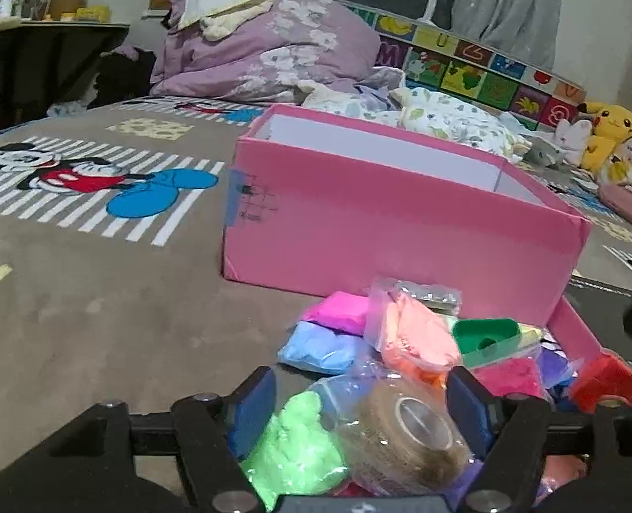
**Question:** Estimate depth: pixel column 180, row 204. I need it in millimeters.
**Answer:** 437 mm.

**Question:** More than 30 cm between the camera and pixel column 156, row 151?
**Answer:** Yes.

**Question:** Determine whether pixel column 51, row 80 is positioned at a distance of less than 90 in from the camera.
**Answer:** Yes.

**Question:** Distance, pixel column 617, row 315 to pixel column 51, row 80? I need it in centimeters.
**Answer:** 220.8 cm.

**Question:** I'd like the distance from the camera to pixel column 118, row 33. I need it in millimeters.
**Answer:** 1599 mm.

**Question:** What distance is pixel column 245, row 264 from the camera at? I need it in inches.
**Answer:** 12.6 in.

